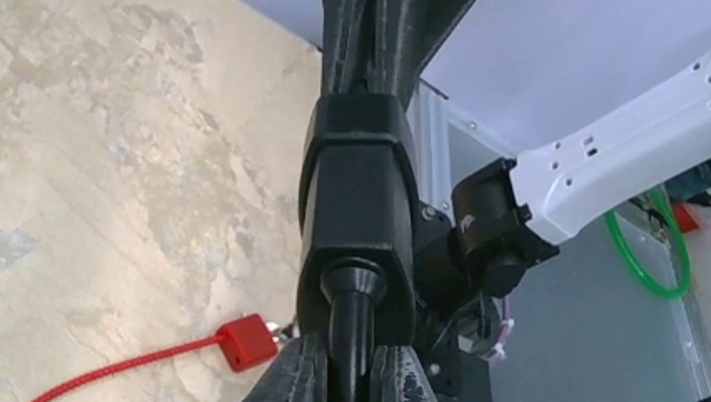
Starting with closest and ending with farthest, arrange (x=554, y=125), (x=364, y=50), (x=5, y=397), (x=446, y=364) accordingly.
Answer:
1. (x=364, y=50)
2. (x=5, y=397)
3. (x=446, y=364)
4. (x=554, y=125)

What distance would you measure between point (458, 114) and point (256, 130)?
0.32 metres

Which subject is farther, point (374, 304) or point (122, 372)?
point (122, 372)

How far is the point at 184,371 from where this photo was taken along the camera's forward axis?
0.47 m

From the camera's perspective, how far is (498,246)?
1.816 ft

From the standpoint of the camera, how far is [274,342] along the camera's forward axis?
1.650 ft

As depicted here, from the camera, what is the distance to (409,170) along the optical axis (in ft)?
0.55

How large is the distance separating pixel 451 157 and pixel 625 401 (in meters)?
0.33

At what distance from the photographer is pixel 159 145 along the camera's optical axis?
559 millimetres

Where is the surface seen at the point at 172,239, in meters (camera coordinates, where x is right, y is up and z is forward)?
(-0.129, -0.028, 0.520)

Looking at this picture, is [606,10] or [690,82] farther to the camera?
[606,10]

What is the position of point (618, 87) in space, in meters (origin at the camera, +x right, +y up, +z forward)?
(0.314, 0.135, 0.847)

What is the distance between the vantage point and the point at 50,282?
17.53 inches

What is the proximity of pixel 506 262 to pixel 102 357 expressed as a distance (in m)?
0.30

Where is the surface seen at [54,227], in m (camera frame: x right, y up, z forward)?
(-0.191, -0.018, 0.468)

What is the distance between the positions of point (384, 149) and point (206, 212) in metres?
0.41

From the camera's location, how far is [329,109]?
0.552 feet

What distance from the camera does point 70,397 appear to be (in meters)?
0.42

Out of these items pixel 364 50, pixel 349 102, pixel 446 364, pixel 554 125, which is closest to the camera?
pixel 349 102

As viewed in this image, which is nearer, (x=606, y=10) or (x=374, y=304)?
(x=374, y=304)

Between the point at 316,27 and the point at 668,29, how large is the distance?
0.39 m

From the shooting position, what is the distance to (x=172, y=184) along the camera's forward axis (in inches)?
21.54

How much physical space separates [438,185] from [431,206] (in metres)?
0.05
